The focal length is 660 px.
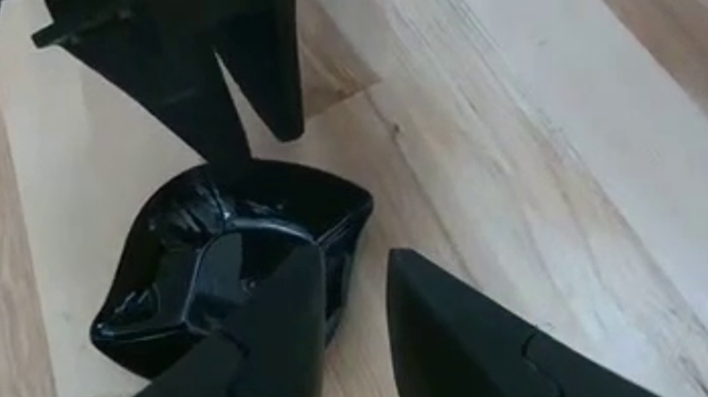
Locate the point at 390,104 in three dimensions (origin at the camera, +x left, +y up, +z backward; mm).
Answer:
(-14, 38, -269)

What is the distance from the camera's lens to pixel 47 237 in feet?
0.926

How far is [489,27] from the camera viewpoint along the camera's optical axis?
10.73 inches

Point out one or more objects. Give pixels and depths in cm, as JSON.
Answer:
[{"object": "plate", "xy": [211, 250], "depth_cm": 23.8}]

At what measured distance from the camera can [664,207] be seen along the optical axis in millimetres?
232

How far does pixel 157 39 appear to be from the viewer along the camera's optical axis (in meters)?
0.194

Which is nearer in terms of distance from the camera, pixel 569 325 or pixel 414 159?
pixel 569 325

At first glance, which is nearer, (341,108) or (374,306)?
(374,306)

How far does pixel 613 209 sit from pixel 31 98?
0.876ft

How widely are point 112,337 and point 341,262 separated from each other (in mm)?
86

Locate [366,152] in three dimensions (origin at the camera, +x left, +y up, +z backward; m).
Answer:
(-0.004, 0.018, -0.264)

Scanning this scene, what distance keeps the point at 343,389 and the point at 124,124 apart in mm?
156

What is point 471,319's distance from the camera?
82 millimetres

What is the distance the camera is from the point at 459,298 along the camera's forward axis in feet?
0.290

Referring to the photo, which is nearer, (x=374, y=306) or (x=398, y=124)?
(x=374, y=306)

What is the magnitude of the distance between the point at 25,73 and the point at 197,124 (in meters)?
0.165

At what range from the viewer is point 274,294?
8.6cm

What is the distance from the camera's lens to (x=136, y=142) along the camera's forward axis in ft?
0.953
